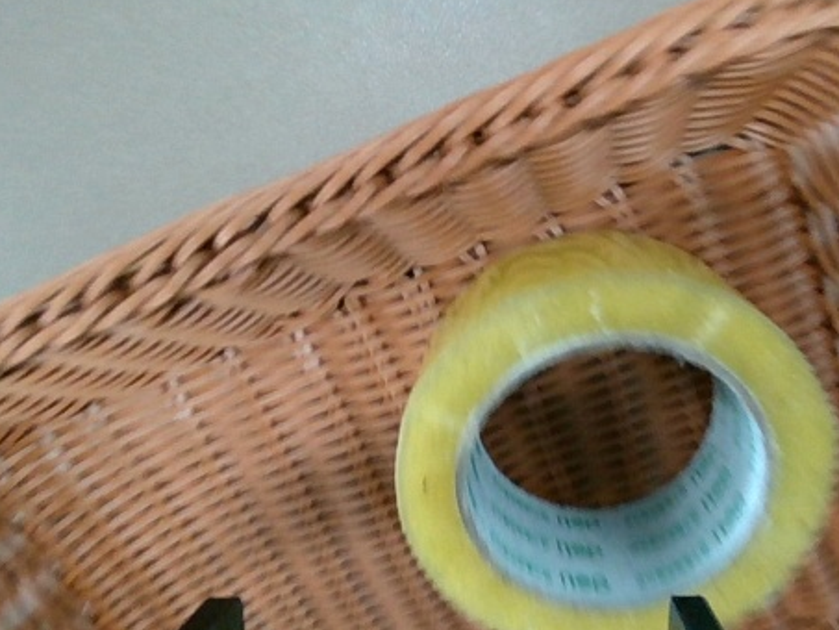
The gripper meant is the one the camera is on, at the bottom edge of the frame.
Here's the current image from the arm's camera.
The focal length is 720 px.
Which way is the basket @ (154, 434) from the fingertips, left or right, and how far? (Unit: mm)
My estimate is 103 mm to the left.
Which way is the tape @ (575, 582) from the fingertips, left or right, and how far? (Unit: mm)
My estimate is 30 mm to the right.
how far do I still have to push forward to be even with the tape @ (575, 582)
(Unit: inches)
Roughly 1.5 in.
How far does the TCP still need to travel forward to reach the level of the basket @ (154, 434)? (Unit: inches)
2.7 in from the fingertips.
